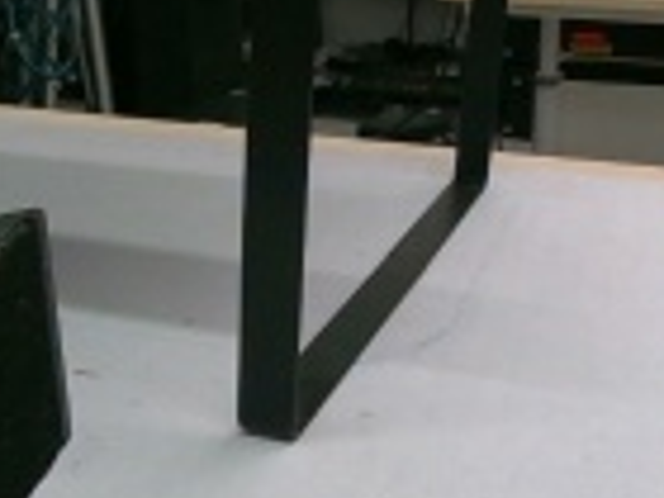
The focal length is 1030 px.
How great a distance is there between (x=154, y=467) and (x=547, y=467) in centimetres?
9.0

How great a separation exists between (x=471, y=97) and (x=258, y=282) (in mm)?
199

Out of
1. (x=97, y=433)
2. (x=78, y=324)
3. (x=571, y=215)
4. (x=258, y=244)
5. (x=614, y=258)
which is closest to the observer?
(x=258, y=244)

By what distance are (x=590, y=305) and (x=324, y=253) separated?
3.77 inches

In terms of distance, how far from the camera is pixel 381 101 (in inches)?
120.72

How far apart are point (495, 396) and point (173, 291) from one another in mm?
118

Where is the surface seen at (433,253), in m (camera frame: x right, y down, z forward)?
(0.036, 0.001, 0.358)

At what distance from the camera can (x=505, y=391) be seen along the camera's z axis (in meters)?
0.271

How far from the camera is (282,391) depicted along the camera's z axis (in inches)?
9.72

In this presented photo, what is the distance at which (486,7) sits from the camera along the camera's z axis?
39.7 centimetres

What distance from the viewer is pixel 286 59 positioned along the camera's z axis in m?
0.218

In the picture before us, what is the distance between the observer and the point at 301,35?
8.51 inches

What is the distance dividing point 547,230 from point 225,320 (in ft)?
0.440

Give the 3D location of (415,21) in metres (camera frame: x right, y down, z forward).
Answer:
(0.276, -0.740, 3.301)

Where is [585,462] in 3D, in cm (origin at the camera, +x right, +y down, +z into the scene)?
(6.0, 5.0, 23.9)

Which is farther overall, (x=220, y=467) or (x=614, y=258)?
(x=614, y=258)

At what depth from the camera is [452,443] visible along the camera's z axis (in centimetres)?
24.8

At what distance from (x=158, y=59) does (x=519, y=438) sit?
2374mm

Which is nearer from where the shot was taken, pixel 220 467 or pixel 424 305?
pixel 220 467

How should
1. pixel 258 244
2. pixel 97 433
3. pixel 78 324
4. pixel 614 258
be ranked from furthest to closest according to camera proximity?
pixel 614 258 → pixel 78 324 → pixel 97 433 → pixel 258 244

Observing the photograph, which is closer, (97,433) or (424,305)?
(97,433)

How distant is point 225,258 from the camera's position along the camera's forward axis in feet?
1.192

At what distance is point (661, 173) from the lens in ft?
1.456
